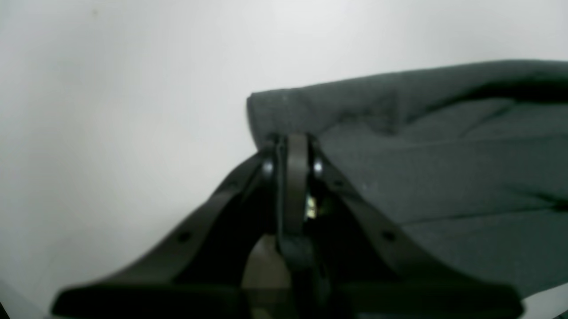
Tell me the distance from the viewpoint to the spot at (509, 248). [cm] Maybe 14.1 cm.
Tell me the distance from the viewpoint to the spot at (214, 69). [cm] Maybe 12.6 cm.
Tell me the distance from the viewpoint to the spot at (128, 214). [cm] Maybe 14.4 cm.
